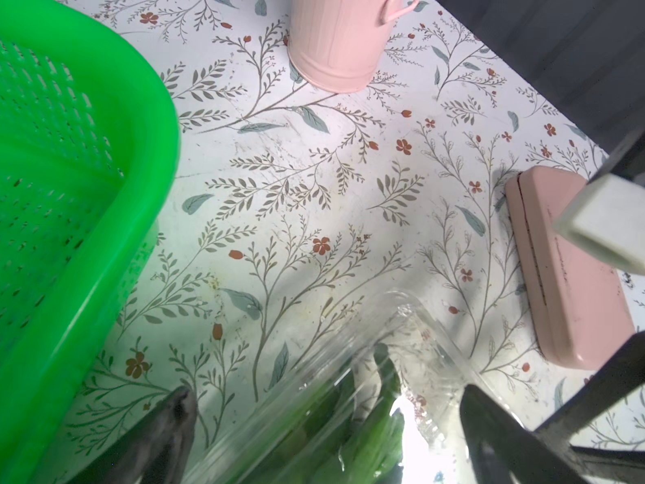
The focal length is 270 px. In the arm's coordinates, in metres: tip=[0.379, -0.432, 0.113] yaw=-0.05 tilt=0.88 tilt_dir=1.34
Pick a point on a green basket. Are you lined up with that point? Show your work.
Green basket: pixel (58, 131)
Where the gripper would land if lowered straight down: (295, 381)
Offset right in the picture ≈ -0.150 m
Offset up in the picture ≈ 0.130 m
Picture right, in the arm's axes = (cos(yaw), sin(yaw)) = (cos(-0.05), sin(-0.05)) = (0.999, -0.050)
Picture up, in the arm's axes = (-sin(yaw), cos(yaw)) = (0.050, 0.999)
Move = offset right · picture right + offset up · picture up = -0.150 · (0.999, -0.050) + 0.130 · (0.050, 0.999) = (-0.143, 0.137) m
Target = tip + move = (0.379, -0.432) + (-0.143, 0.137) = (0.236, -0.295) m
Distance to move = √((-0.143)² + 0.137²) = 0.198 m
Lined up (within 0.02 m)? 0.198 ≥ 0.02, so no
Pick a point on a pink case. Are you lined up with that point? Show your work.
Pink case: pixel (581, 317)
Where the gripper would land if lowered straight down: (295, 381)
Offset right in the picture ≈ 0.212 m
Offset up in the picture ≈ 0.040 m
Picture right, in the arm's axes = (cos(yaw), sin(yaw)) = (cos(-0.05), sin(-0.05)) = (0.999, -0.050)
Picture up, in the arm's axes = (-sin(yaw), cos(yaw)) = (0.050, 0.999)
Move = offset right · picture right + offset up · picture up = 0.212 · (0.999, -0.050) + 0.040 · (0.050, 0.999) = (0.214, 0.029) m
Target = tip + move = (0.379, -0.432) + (0.214, 0.029) = (0.593, -0.403) m
Distance to move = √(0.214² + 0.029²) = 0.216 m
Lined up (within 0.02 m)? 0.216 ≥ 0.02, so no
